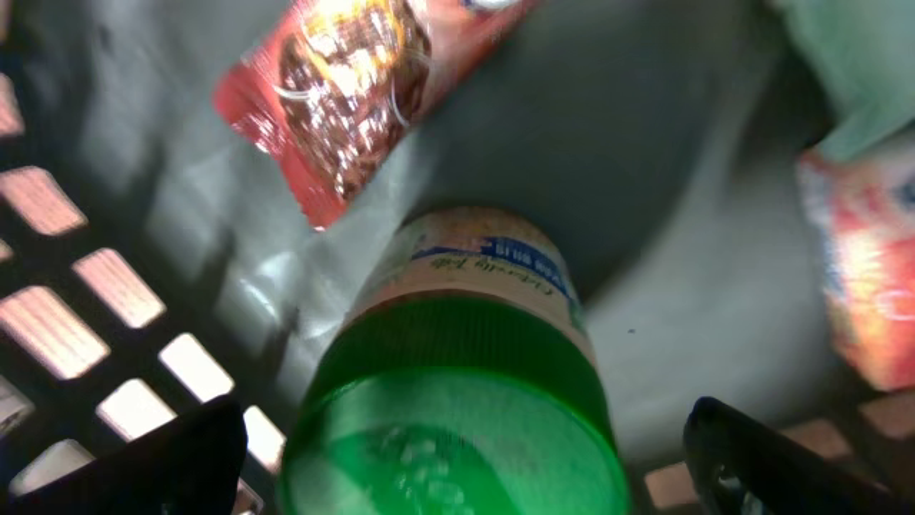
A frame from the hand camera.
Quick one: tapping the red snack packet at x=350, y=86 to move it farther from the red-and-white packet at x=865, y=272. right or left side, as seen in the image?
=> right
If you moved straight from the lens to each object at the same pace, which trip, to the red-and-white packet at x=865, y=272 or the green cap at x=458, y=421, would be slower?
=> the red-and-white packet
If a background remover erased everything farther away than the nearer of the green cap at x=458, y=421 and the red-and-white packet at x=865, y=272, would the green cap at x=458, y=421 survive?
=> yes
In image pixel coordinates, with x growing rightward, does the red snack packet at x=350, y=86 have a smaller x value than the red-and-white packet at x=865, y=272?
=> yes
